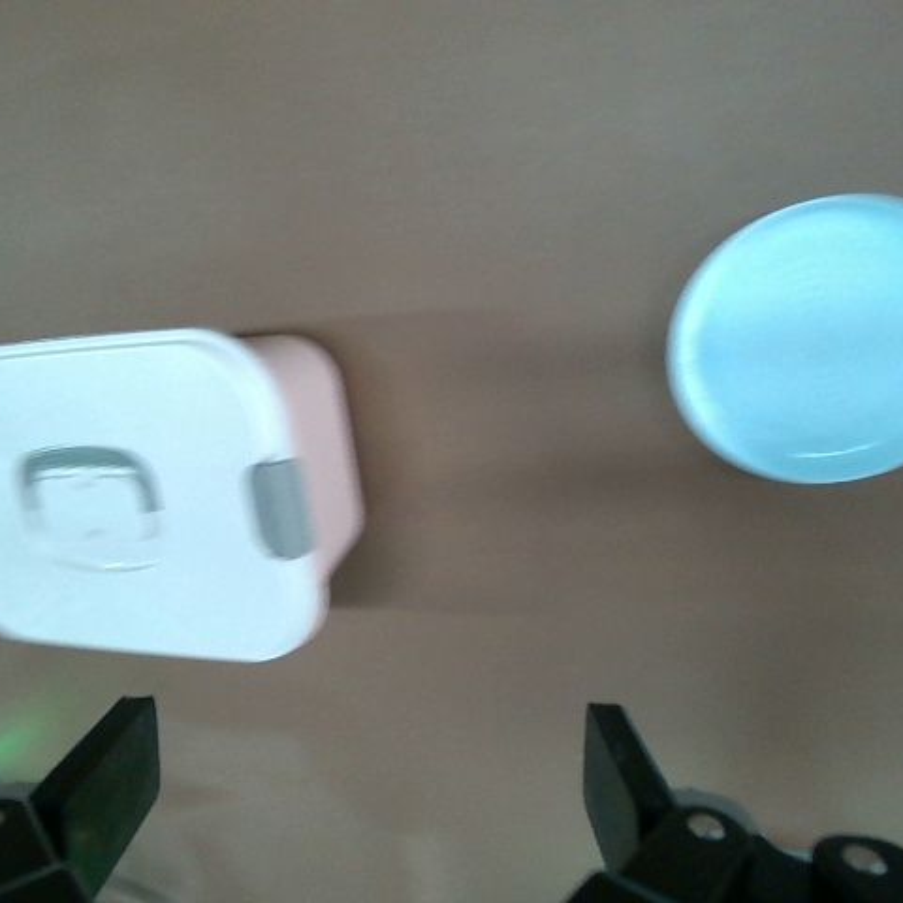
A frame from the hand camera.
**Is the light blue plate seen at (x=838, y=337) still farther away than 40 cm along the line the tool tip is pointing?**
No

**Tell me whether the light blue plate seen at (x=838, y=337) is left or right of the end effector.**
Right

